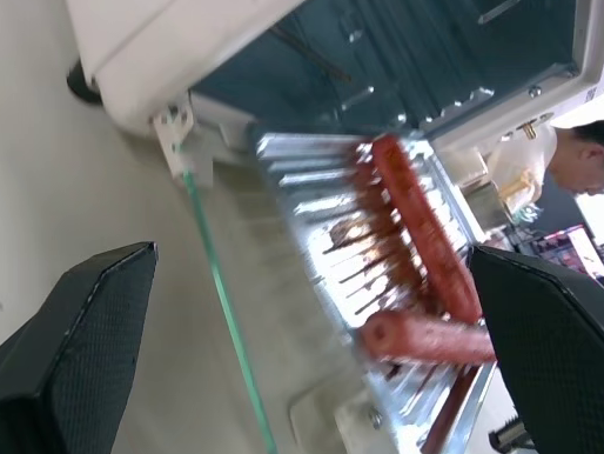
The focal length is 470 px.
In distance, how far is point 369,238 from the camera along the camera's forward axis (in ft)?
0.74

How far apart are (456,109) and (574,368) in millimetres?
365

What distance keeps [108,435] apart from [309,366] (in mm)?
175

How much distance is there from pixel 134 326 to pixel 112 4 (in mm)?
124

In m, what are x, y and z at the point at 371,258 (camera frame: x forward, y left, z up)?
(0.219, -0.032, -0.015)

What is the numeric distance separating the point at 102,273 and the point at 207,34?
3.71 inches

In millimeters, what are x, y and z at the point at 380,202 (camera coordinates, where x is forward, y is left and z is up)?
(249, -41, 13)

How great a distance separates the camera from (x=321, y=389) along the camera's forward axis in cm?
23.8

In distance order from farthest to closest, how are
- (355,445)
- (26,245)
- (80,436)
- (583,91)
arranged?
(583,91), (355,445), (26,245), (80,436)

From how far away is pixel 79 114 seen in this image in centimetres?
18.2

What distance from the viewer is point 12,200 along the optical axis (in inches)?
5.72

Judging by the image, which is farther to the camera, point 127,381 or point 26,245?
point 26,245

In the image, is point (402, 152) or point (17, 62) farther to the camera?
point (402, 152)

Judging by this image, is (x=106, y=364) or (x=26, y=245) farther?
(x=26, y=245)

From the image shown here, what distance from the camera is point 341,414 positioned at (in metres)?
0.24

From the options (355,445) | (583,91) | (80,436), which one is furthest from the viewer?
(583,91)

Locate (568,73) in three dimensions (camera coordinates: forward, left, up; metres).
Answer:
(0.355, -0.200, 0.116)

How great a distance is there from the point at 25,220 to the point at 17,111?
0.04m

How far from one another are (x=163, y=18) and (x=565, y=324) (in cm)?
14.1

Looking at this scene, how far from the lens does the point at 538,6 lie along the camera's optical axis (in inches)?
13.79

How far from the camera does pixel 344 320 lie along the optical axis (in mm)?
170

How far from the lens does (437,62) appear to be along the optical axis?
400 millimetres

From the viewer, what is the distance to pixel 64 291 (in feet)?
0.23
